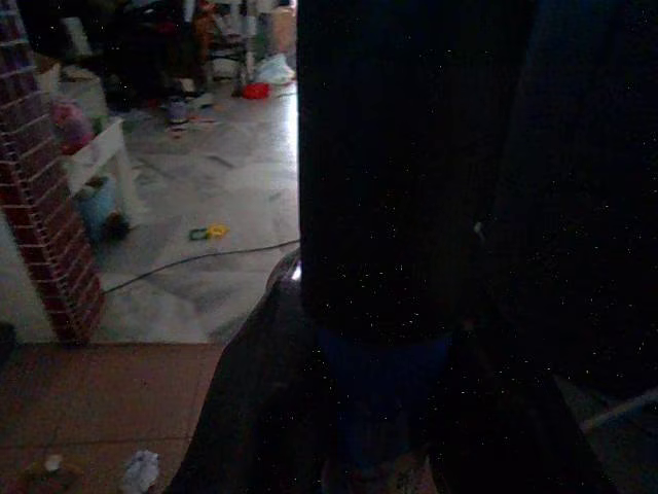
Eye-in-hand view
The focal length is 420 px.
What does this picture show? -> A dim view of a cluttered room with a grey marble-like floor, a cable running across it, a red tiled pillar on the left, and large dark shapes blocking much of the right side.
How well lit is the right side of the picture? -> Very dark, with little detail visible
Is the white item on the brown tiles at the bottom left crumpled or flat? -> Crumpled
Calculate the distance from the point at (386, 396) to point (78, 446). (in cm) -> 106.2 centimetres.
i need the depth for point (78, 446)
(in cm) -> 88.5 centimetres.
